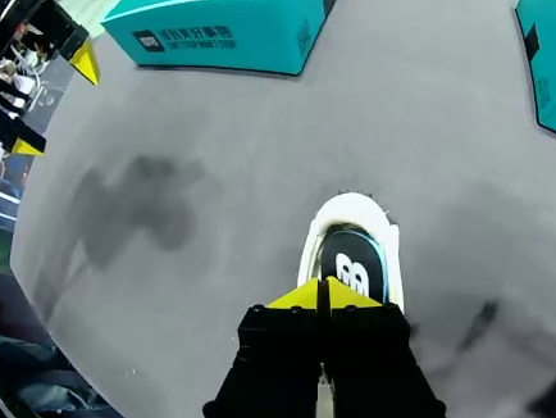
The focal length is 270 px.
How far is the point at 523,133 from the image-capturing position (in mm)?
237

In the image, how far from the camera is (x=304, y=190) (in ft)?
0.995

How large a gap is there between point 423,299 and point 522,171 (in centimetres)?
20.4

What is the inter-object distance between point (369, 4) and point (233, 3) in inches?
10.02

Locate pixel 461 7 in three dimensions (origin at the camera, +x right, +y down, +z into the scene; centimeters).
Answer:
(30.9, -35.3, 29.4)

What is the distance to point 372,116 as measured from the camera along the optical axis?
300 mm

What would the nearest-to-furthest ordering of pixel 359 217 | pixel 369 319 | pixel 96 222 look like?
pixel 369 319
pixel 359 217
pixel 96 222

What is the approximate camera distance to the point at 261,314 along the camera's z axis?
0.082m

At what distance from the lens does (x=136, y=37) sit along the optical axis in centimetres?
35.0

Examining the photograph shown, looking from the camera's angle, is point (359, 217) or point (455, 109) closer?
point (359, 217)

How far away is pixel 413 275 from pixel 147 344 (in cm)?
35.1

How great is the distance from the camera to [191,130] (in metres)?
0.368

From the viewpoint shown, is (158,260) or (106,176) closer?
(158,260)

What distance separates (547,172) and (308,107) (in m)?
0.338

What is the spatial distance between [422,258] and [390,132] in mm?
150

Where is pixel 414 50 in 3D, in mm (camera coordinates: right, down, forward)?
(188, -225, 303)

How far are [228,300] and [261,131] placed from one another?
0.209 m

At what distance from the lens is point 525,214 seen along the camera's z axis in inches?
8.71

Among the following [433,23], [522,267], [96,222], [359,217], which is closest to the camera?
[359,217]

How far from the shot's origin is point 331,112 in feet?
1.034

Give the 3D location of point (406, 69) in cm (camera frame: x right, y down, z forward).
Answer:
(16.8, -18.6, 30.0)

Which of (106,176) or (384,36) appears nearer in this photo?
(384,36)

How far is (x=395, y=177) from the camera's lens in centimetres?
27.8
